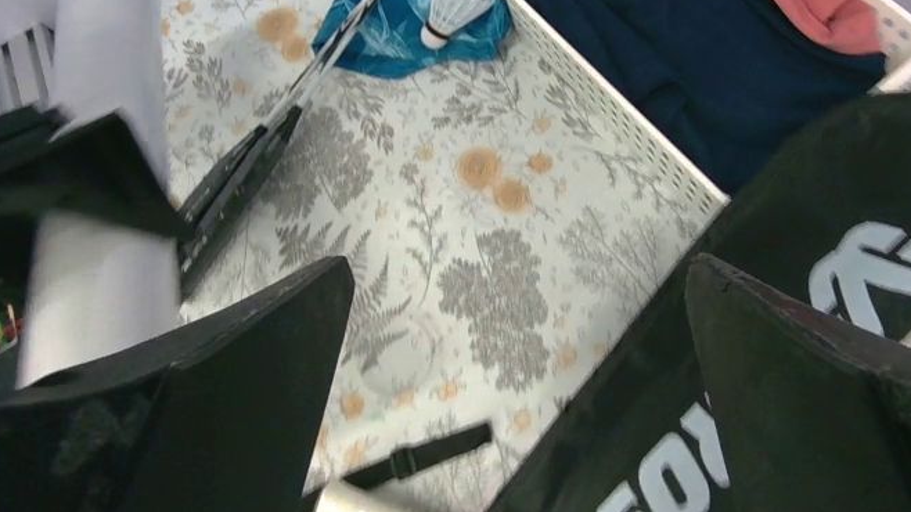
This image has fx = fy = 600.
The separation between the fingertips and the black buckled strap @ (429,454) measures three hundred fifty-seven millimetres.
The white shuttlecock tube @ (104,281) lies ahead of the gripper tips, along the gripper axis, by sixty-nine millimetres.
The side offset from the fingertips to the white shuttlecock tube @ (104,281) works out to two hundred millimetres to the left.
